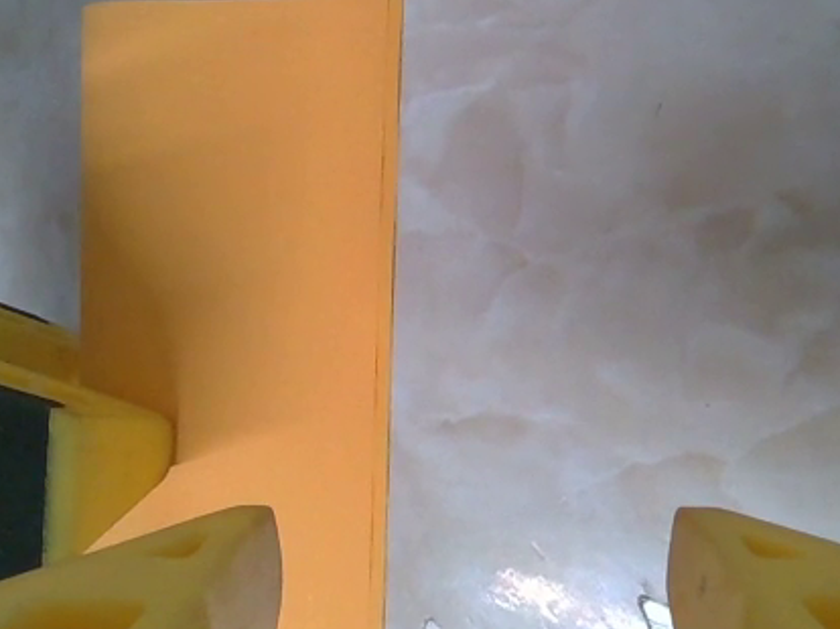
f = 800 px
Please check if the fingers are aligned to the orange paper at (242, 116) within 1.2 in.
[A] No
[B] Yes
A
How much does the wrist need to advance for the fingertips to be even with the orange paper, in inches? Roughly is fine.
5 in
